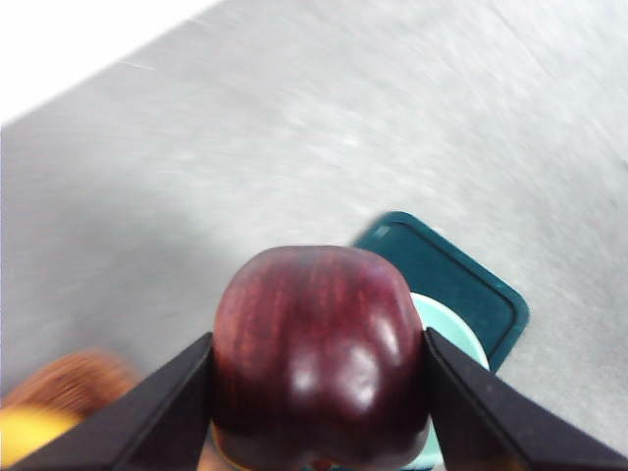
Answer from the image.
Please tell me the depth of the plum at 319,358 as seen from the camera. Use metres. 0.096m
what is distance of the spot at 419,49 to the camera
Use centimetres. 57.7cm
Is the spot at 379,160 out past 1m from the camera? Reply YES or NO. NO
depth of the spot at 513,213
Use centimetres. 46.4cm
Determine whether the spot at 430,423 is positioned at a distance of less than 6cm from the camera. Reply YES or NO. NO
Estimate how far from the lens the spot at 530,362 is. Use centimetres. 38.8cm
